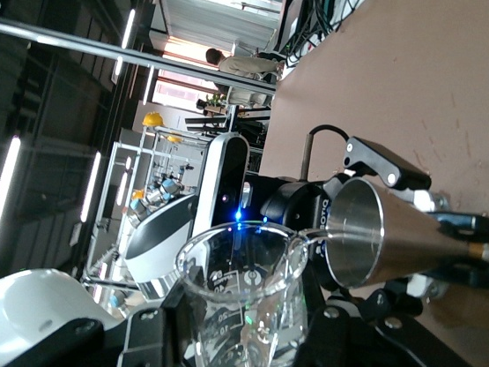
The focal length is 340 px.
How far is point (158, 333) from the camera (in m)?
0.103
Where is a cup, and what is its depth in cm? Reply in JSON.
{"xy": [240, 270], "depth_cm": 16.2}
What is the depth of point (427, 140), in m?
0.391
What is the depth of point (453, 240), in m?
0.160
